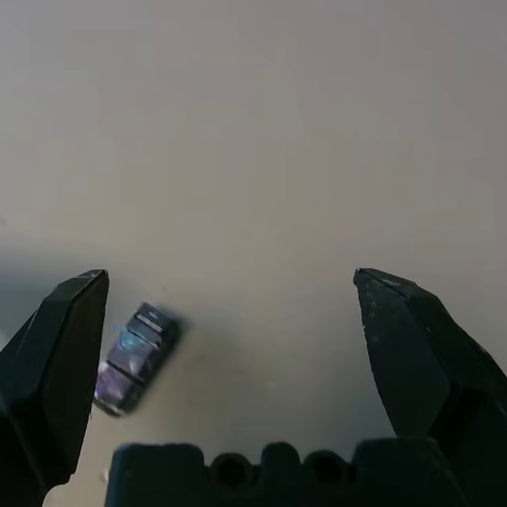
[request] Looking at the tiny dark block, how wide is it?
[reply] approx. 2.1 cm
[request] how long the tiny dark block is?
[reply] approx. 4.4 cm
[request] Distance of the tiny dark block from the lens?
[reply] approx. 16.6 cm
